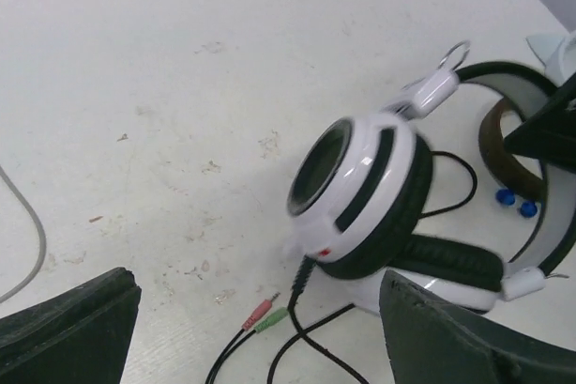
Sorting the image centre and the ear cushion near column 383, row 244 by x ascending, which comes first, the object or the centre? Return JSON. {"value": "the centre"}
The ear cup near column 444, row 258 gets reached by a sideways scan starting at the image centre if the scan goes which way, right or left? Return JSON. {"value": "right"}
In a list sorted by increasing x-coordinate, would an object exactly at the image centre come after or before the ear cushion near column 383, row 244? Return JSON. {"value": "before"}
